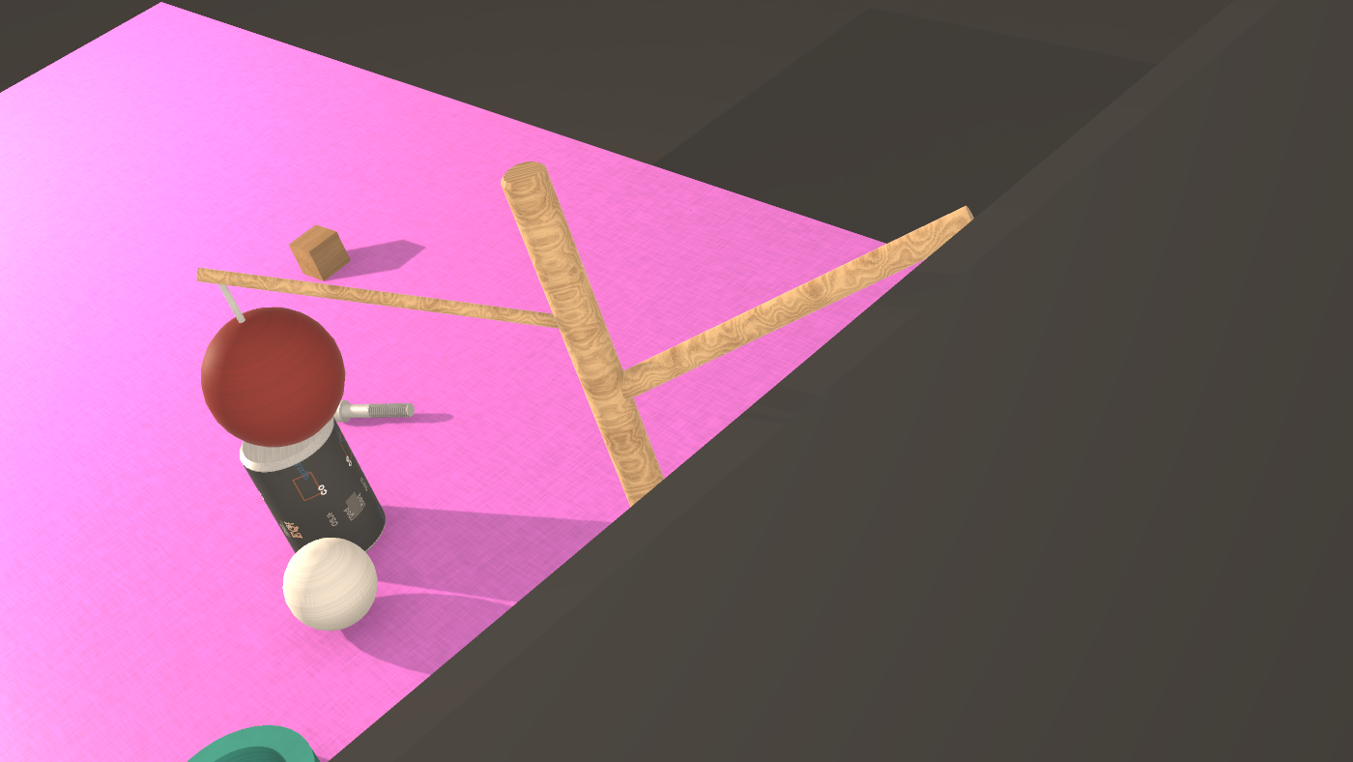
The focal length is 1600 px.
**Question:** What is the distance between the ball @ x=330, y=584 and the bolt @ x=372, y=410, measured point to point?
(1) 26 cm (2) 38 cm
**Answer:** 1

**Question:** Which of the two, the ball @ x=330, y=584 or the bolt @ x=372, y=410, is further from the camera?
(1) the ball (2) the bolt
**Answer:** 2

**Question:** What's the distance to the block @ x=320, y=252 from the camera position?
(1) 94 cm (2) 156 cm
**Answer:** 2

**Question:** Seen from the camera, which is farther off, the can @ x=316, y=489 or pixel x=516, y=145?
(1) the can @ x=316, y=489 (2) pixel x=516, y=145
**Answer:** 2

**Question:** How far away from the viewer does pixel x=314, y=572 sit?
(1) 181 cm (2) 112 cm
**Answer:** 2

**Question:** Checking: how far is pixel x=301, y=600 from my camera right now?
(1) 265 cm (2) 112 cm (3) 73 cm (4) 173 cm
**Answer:** 2

